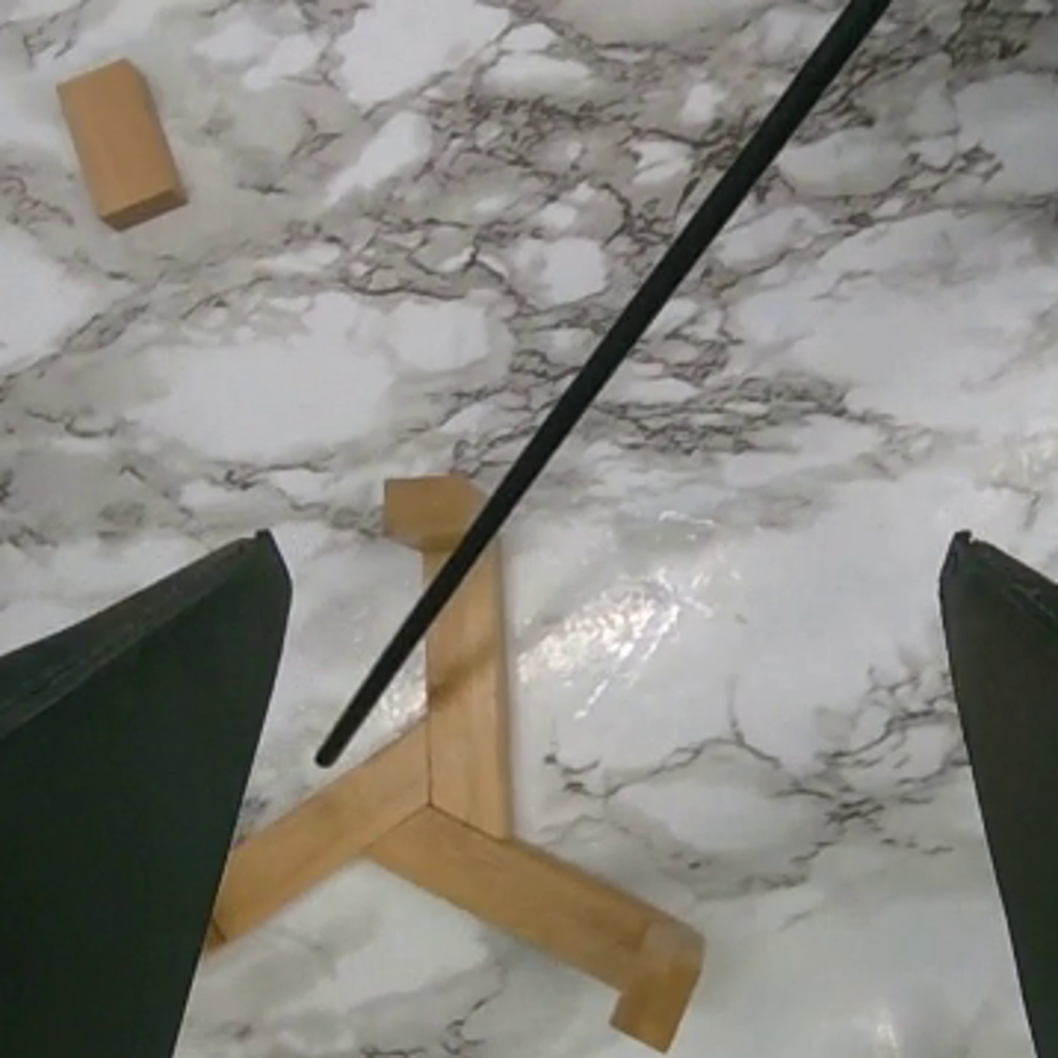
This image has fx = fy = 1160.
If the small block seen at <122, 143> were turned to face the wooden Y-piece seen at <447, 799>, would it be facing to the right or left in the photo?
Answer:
right
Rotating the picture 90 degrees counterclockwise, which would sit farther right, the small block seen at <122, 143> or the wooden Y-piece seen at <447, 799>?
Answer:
the wooden Y-piece
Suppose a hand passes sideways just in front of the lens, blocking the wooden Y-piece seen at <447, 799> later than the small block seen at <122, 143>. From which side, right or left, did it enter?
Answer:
left
